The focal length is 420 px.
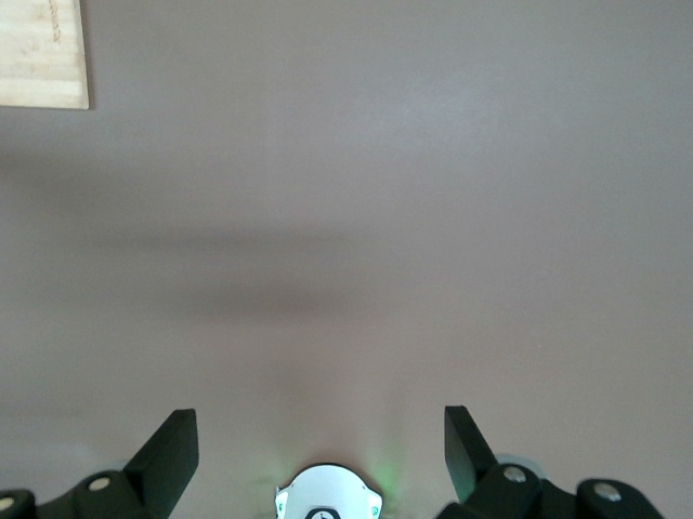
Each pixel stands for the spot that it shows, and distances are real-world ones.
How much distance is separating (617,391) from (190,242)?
719 millimetres

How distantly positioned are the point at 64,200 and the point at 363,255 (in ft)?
1.51

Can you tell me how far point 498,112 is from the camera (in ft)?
1.92

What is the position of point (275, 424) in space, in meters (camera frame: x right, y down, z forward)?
(-0.124, 0.276, 0.706)

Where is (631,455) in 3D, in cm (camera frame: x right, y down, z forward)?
(47.3, 32.6, 69.4)

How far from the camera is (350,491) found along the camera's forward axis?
0.70 metres

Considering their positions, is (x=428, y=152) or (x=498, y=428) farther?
(x=498, y=428)

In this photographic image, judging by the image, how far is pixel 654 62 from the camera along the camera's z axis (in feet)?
1.84

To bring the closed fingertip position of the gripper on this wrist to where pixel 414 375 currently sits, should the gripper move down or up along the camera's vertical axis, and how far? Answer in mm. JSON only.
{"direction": "down", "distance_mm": 126}

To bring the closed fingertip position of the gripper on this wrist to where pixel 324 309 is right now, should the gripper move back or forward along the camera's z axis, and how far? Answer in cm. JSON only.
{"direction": "forward", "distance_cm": 49.3}

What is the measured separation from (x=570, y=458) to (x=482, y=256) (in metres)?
0.39

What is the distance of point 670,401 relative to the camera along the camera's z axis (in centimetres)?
67.0

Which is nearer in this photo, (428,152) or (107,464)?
(428,152)

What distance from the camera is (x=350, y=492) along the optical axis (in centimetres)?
70.2

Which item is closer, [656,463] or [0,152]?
[0,152]

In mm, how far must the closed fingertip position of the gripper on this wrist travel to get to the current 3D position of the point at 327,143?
495

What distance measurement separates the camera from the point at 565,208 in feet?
2.00

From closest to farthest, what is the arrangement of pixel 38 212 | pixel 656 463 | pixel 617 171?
pixel 617 171, pixel 38 212, pixel 656 463

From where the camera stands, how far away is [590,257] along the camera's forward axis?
2.047 feet

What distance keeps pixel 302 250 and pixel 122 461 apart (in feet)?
1.65

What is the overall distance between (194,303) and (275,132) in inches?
11.58

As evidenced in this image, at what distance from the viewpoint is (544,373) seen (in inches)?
26.30

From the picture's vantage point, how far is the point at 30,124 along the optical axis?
607 mm

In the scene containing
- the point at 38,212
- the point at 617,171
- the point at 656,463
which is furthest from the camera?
the point at 656,463

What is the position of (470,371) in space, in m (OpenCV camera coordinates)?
(0.195, 0.178, 0.672)

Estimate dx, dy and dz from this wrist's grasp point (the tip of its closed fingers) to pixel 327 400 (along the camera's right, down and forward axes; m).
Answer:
(-0.025, 0.171, 0.529)

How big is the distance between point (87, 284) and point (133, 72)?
33.2cm
